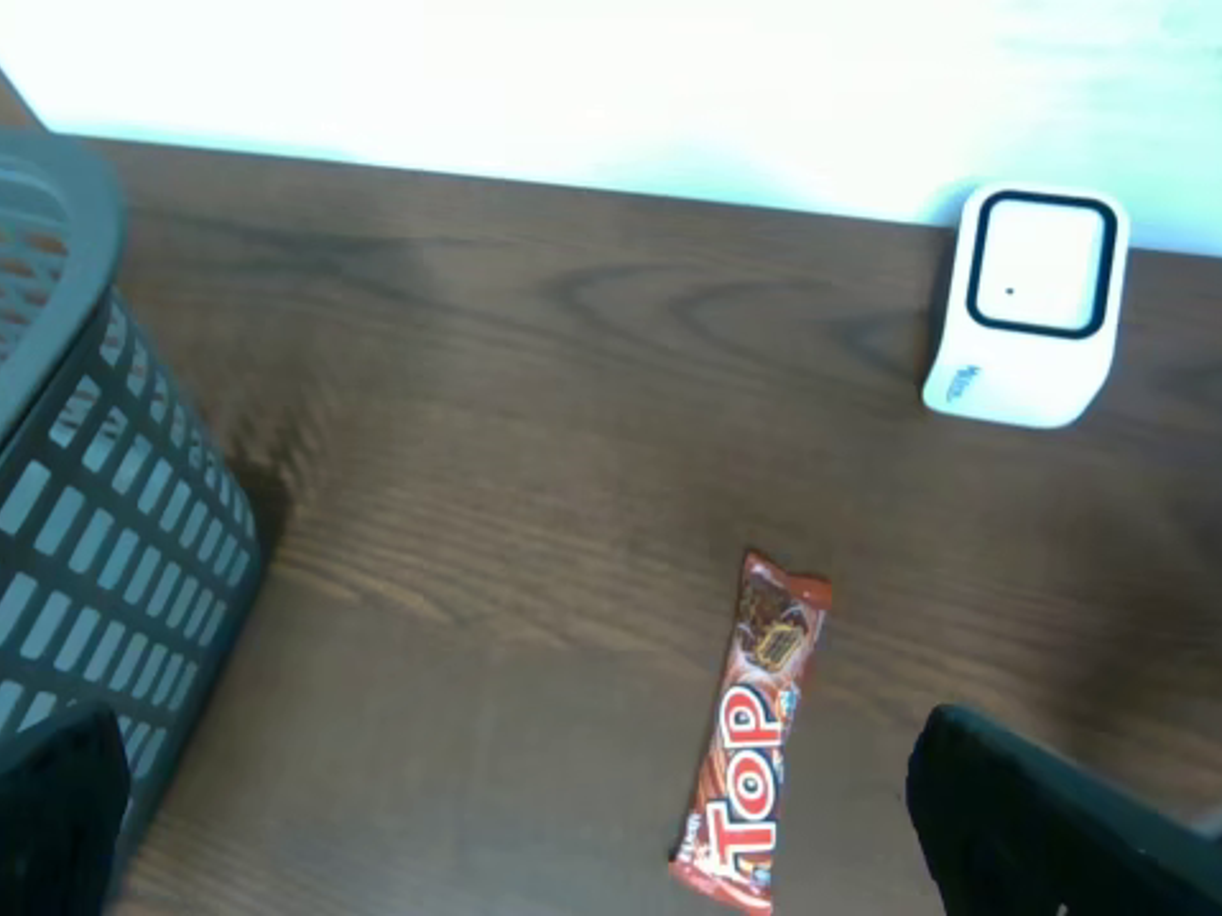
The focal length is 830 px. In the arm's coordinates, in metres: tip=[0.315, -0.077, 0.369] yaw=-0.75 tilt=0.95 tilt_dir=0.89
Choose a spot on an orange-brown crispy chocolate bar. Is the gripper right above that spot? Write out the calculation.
Orange-brown crispy chocolate bar: pixel (728, 838)
Where the gripper would land: (576, 866)
Gap right in the picture ~ 0.078 m
Gap up in the picture ~ 0.013 m
Picture right, in the arm's axes = (cos(yaw), sin(yaw)) = (cos(-0.75), sin(-0.75)) = (0.732, -0.682)
Picture up, in the arm's axes = (-sin(yaw), cos(yaw)) = (0.682, 0.732)
Move = gap right * picture right + gap up * picture up = 0.078 * (0.732, -0.682) + 0.013 * (0.682, 0.732) = (0.066, -0.044) m
Goal = tip + move = (0.315, -0.077) + (0.066, -0.044) = (0.381, -0.121) m
Length of the move = sqrt(0.066**2 + (-0.044)**2) = 0.079 m
Lined up (within 0.02 m)? 0.079 >= 0.02, so no
